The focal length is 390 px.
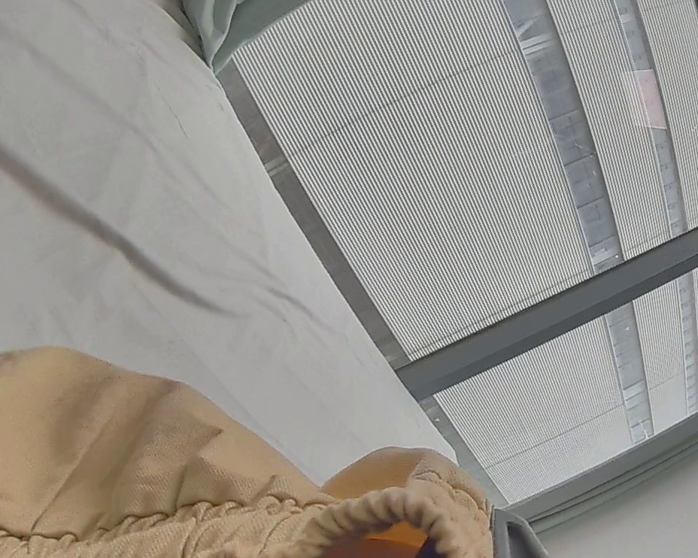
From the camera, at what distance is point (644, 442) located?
1453 millimetres

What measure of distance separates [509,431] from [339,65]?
152.6 cm

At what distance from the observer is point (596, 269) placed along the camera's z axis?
51.34 inches

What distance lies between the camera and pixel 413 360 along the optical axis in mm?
1484

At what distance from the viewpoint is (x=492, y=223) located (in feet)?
4.11

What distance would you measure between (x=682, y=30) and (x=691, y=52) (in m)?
0.09

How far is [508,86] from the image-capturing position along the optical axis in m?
1.06

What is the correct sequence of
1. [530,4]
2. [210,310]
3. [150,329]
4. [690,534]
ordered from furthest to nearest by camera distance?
[690,534] → [530,4] → [210,310] → [150,329]

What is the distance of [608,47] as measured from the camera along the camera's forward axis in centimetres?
96.8

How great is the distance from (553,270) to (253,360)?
1.14 m

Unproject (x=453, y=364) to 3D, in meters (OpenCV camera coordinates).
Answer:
(0.378, 0.315, 1.381)

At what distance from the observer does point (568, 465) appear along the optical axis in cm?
157.8

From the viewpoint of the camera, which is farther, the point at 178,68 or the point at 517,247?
the point at 517,247

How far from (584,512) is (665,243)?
1.39 m

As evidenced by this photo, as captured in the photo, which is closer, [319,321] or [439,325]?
[319,321]

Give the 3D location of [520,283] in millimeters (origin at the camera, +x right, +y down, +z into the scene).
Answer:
(630, 12, 1349)

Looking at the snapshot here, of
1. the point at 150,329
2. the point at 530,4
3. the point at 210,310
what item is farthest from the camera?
the point at 530,4

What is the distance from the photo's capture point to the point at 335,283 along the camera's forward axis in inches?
53.23

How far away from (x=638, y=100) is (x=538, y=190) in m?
0.49

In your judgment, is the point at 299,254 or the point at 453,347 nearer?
the point at 299,254

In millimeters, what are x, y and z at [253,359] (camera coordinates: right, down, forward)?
(-164, 131, 664)

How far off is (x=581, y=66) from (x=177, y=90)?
1.13 metres

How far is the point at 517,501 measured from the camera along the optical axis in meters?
1.67
